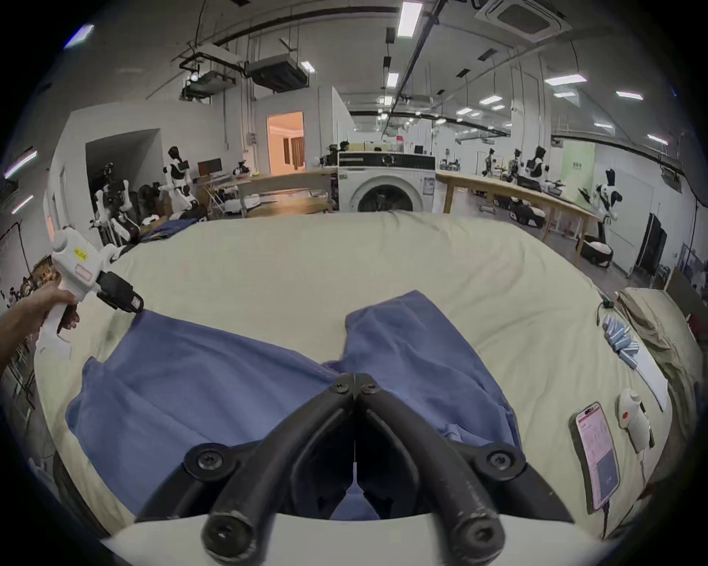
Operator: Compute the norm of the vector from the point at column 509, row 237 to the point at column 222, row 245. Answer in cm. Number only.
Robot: 102.9
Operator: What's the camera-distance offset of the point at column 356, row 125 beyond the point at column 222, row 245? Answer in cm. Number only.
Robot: 552.9
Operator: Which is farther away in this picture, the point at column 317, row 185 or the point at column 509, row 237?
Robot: point at column 317, row 185
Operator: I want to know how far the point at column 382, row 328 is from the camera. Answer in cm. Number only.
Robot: 27.4
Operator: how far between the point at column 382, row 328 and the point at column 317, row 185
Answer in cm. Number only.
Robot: 135.6
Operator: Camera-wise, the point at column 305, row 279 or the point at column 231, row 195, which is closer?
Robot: point at column 305, row 279
